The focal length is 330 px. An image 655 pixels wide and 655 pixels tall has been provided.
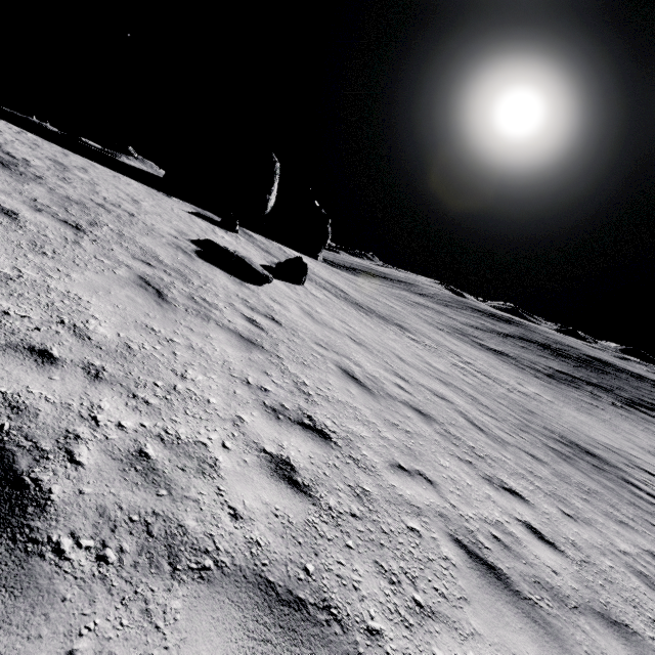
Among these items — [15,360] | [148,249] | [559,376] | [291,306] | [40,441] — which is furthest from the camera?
[559,376]

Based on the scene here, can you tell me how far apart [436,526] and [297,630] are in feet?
7.47

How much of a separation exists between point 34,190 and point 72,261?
3.66 metres

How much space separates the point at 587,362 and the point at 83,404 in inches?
2267

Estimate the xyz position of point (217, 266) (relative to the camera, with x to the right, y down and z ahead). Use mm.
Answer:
(-3254, -1801, 9688)

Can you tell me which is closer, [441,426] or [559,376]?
[441,426]

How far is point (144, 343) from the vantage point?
12.4 ft

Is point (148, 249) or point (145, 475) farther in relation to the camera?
point (148, 249)

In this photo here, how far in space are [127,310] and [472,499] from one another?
5.42 m

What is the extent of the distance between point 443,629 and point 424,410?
5370 mm

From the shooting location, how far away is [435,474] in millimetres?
4848

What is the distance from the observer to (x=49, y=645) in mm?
1333

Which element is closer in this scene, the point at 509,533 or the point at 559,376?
the point at 509,533

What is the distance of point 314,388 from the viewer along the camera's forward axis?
212 inches

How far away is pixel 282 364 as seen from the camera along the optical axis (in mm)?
5559

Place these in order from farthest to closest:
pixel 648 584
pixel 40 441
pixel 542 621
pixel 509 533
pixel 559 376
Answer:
pixel 559 376 > pixel 648 584 > pixel 509 533 > pixel 542 621 > pixel 40 441

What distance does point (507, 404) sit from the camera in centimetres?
1494

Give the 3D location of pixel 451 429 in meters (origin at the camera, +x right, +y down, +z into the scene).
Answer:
(2.81, 2.30, 7.40)

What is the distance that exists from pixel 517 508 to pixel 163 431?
5.46 metres

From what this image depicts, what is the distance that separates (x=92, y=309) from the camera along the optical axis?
3.85 m

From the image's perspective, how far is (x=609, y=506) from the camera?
8.12 m

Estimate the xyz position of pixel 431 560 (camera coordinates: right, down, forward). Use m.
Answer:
(0.97, 2.18, 3.06)

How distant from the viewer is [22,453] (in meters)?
1.95
